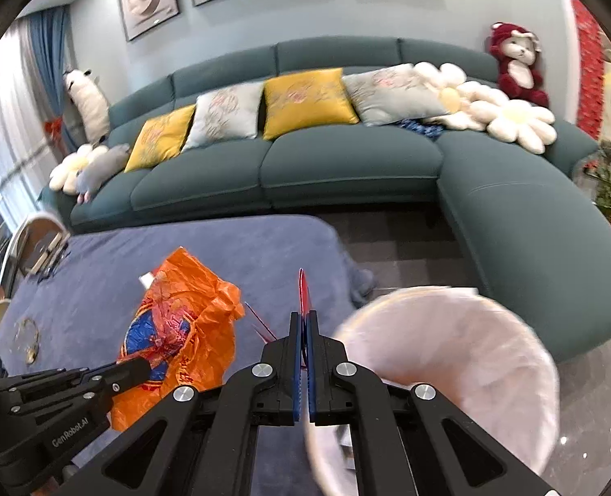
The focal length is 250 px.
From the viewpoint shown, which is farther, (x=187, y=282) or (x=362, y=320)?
(x=362, y=320)

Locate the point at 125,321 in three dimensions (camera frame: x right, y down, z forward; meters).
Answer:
(-0.332, 0.131, 0.362)

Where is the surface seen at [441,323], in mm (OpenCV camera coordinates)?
(157, 86, 253)

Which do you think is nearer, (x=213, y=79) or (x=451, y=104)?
(x=451, y=104)

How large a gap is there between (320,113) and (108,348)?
113.1 centimetres

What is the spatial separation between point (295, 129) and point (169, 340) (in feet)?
3.60

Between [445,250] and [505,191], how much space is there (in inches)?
17.54

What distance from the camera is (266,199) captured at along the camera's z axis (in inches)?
39.35

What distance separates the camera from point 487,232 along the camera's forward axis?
51.3 cm

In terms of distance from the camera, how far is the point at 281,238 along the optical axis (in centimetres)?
47.1

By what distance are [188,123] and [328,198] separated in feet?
3.19

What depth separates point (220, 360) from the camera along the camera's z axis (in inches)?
6.68

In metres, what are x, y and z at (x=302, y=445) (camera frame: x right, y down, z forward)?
(-0.003, 0.211, 0.209)

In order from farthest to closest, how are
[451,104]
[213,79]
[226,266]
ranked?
[213,79] → [451,104] → [226,266]

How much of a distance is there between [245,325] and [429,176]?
825 mm

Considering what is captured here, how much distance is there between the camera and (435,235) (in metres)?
1.03

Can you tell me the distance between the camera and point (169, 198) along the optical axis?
0.99 metres

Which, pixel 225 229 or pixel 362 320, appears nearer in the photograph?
pixel 362 320

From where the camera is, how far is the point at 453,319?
0.24 m

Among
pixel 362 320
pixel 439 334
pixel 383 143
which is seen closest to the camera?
pixel 362 320

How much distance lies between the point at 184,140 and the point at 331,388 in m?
1.48

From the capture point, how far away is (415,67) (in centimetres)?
101.2

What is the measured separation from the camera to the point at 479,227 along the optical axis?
0.55 metres
